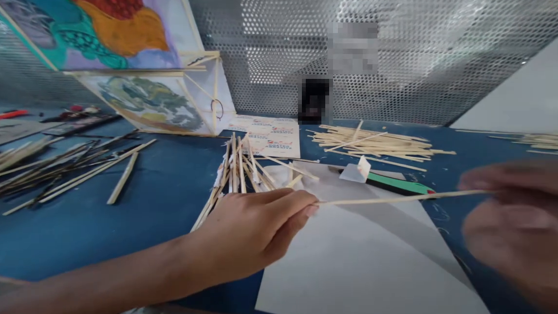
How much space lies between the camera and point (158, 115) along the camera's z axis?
36.5cm

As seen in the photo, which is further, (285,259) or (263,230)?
(285,259)

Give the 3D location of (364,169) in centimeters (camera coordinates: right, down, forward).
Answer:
(15.6, 2.9, 27.4)

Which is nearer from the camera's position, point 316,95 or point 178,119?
point 178,119

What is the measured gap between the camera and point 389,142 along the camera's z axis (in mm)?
402

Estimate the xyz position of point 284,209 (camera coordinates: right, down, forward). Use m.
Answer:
(0.005, 0.055, 0.118)

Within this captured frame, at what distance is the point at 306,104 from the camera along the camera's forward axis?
49.0 centimetres

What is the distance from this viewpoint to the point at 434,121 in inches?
20.34

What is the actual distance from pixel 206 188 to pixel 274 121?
0.359 m

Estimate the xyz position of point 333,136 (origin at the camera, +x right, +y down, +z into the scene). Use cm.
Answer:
(15.2, -7.4, 42.4)

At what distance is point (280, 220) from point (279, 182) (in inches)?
6.63

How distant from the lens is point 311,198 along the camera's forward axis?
0.135 m

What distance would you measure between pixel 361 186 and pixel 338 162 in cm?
8.6

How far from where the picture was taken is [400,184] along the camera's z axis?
0.269 meters

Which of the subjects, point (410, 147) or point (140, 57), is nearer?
point (140, 57)

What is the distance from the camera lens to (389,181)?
0.274 m

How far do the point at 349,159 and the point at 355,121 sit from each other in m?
0.271

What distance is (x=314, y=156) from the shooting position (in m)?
0.354

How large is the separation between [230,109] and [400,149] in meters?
0.535

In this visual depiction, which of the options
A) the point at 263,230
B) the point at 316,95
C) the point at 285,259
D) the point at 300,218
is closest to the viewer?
the point at 263,230

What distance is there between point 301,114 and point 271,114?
13.3cm

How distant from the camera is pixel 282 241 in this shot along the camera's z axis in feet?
0.395

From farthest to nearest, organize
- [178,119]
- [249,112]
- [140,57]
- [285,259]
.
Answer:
1. [249,112]
2. [178,119]
3. [140,57]
4. [285,259]
